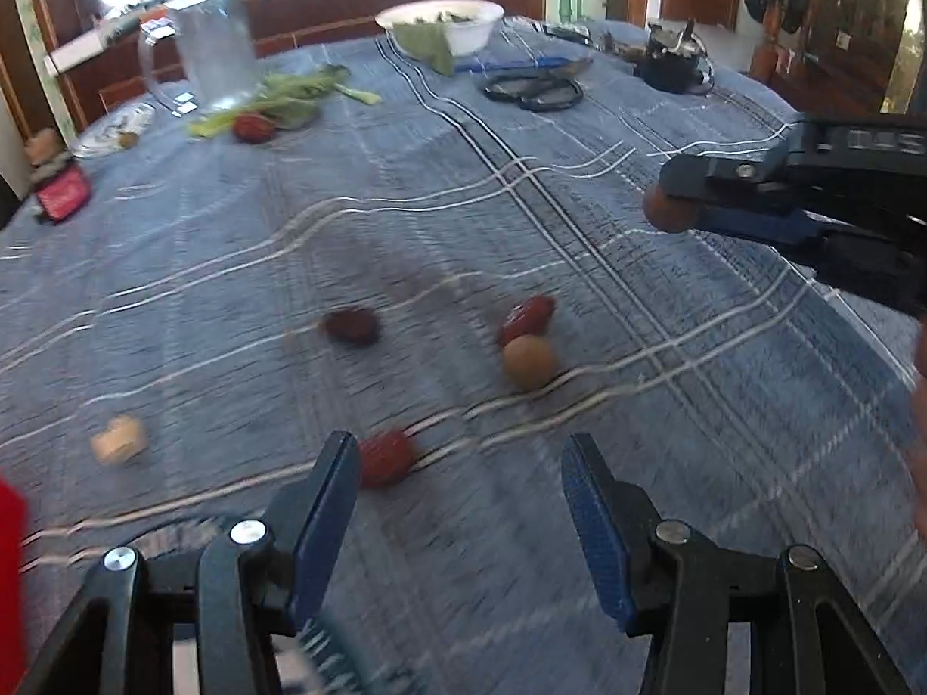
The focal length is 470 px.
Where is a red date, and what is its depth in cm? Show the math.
Position in the image: (385, 458)
Endpoints: (387, 430), (391, 486)
Size in pixels = √((391 − 387)² + (486 − 430)²) = 56 px
Real size ≈ 2.0 cm
Distance = focal length × real size ÷ size in pixels = 470 × 2.0 ÷ 56 = 16.8 cm
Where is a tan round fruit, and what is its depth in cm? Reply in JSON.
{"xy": [528, 362], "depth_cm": 18.1}
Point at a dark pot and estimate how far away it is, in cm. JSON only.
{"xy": [671, 63], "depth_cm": 38.2}
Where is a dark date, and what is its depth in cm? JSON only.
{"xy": [353, 326], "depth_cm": 20.4}
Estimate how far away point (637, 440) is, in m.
0.171
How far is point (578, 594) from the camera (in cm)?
13.3
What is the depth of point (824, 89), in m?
1.848
